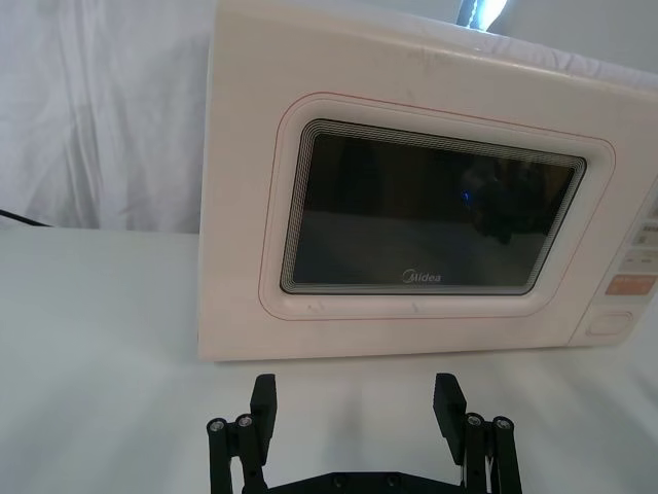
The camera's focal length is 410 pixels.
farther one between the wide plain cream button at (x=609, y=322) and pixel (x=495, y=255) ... the wide plain cream button at (x=609, y=322)
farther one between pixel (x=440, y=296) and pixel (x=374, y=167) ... pixel (x=440, y=296)
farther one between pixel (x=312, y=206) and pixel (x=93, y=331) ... pixel (x=93, y=331)
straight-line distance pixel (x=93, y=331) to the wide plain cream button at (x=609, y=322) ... 0.477 m
